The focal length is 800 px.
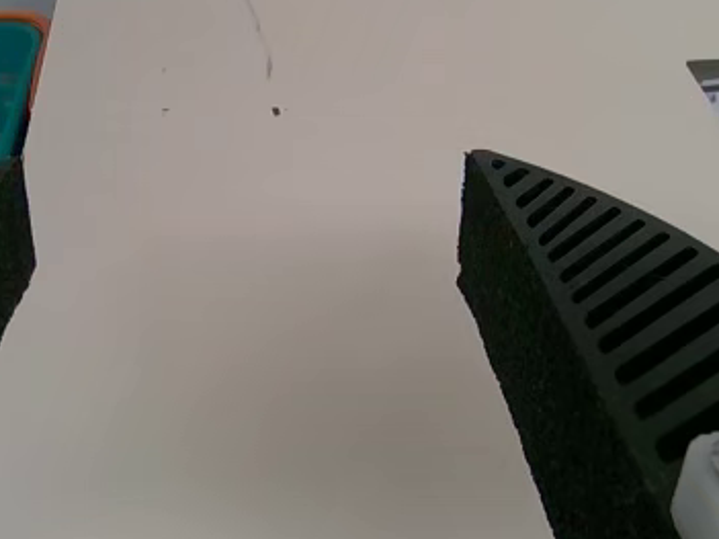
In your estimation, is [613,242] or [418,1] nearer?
[613,242]

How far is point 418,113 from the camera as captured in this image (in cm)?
41.8

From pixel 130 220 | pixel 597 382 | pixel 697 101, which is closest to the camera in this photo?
pixel 597 382

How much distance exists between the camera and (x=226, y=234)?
366 mm

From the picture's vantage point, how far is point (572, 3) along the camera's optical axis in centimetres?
48.0

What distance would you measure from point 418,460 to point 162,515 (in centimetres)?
9.6

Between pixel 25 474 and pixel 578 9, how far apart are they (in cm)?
39.0

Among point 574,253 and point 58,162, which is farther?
point 58,162

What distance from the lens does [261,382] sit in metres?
0.327

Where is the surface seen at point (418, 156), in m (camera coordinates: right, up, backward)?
(0.029, 0.057, -0.400)

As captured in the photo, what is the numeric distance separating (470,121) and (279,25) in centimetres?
12.7

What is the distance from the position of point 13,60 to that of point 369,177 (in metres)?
0.297

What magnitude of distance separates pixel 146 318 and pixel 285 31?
0.199 meters

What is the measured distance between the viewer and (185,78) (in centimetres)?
42.3

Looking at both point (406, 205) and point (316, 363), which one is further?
point (406, 205)

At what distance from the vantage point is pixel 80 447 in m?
0.306

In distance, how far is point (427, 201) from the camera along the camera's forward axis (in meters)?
0.384

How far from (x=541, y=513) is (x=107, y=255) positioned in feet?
0.681

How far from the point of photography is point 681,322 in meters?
0.093

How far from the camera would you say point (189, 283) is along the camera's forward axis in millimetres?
349

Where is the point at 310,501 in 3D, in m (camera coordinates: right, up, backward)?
(-0.019, -0.083, -0.302)

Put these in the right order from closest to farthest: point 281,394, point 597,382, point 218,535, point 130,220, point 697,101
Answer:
1. point 597,382
2. point 218,535
3. point 281,394
4. point 130,220
5. point 697,101

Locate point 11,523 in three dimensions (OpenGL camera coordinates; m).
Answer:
(-0.125, -0.091, -0.289)
